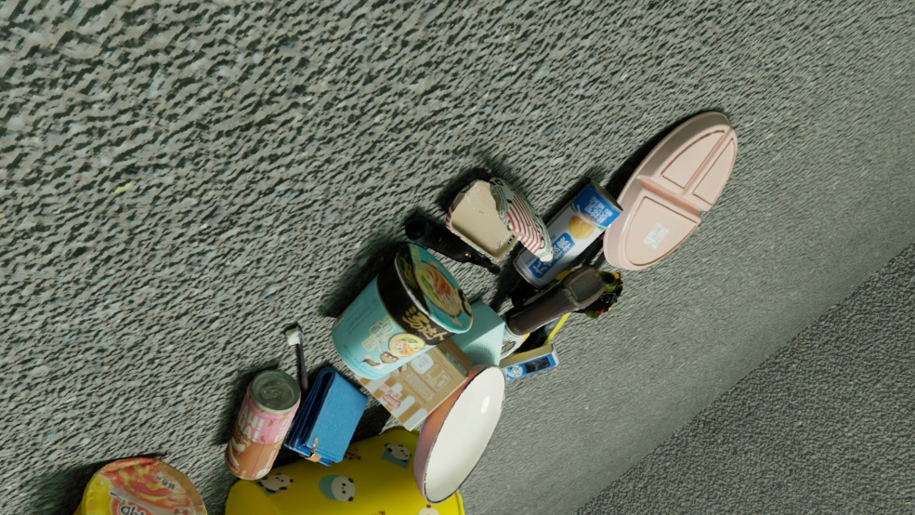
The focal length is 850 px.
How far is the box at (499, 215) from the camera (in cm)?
88.9
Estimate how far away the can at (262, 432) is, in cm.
95.1
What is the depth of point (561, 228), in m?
0.98
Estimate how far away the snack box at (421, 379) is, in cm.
98.6
